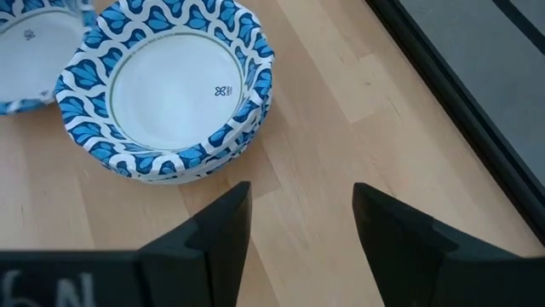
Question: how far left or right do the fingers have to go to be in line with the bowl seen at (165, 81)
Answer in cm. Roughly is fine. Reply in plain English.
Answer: 12 centimeters to the left, approximately.

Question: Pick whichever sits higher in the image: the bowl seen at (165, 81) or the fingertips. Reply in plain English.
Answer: In the image, the bowl seen at (165, 81) appears higher than the fingertips.

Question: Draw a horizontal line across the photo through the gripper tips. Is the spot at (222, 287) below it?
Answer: Yes.

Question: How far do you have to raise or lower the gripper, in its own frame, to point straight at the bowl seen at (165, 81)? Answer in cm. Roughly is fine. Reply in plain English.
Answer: Moving 3 centimeters up aligns it.

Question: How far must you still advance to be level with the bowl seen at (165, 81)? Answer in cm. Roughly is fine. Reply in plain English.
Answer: Close to 18 centimeters.

